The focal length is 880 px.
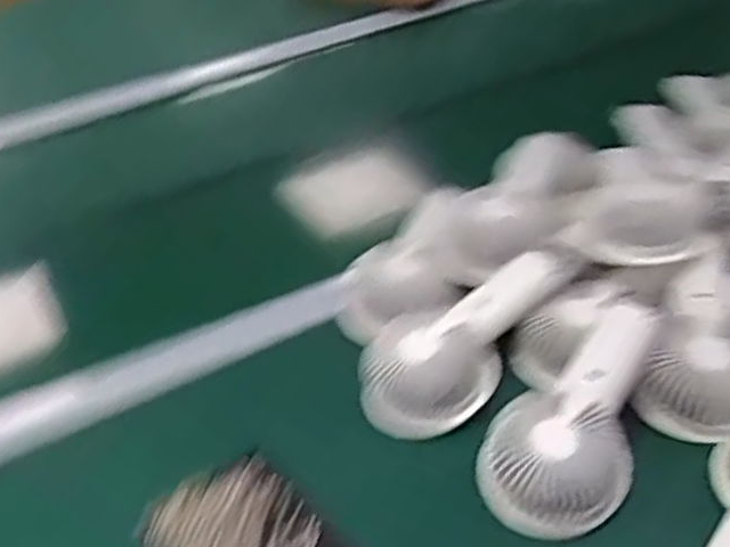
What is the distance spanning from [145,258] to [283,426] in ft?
2.87

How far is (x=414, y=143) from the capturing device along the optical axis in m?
1.85

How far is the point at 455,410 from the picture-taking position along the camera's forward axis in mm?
607

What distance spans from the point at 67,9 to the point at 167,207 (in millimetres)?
464

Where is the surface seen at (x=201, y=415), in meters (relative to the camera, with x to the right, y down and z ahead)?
(-0.149, 0.130, 0.797)

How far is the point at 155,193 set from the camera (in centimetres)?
144.7

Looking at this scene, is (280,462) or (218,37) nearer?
(280,462)

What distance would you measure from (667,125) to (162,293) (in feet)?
3.51

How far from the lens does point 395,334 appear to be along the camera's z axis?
62.0 centimetres

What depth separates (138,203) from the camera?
1477 millimetres

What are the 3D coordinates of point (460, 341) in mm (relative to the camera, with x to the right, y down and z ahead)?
(66, 47, 610)

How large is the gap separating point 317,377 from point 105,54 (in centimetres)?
116.4

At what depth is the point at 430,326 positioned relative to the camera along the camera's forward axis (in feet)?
2.04

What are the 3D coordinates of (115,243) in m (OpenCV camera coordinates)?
(-0.442, -0.054, 1.547)

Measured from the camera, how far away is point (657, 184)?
2.309ft

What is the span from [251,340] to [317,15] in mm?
708

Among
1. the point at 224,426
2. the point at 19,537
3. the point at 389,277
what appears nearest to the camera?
the point at 19,537

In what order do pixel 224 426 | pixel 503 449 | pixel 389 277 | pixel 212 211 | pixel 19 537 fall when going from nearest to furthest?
1. pixel 503 449
2. pixel 19 537
3. pixel 389 277
4. pixel 224 426
5. pixel 212 211

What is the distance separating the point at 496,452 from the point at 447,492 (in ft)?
0.85

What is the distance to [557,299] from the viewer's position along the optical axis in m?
0.66

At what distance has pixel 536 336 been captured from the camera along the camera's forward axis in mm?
649

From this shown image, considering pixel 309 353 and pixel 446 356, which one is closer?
pixel 446 356

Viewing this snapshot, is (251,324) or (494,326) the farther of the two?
(251,324)
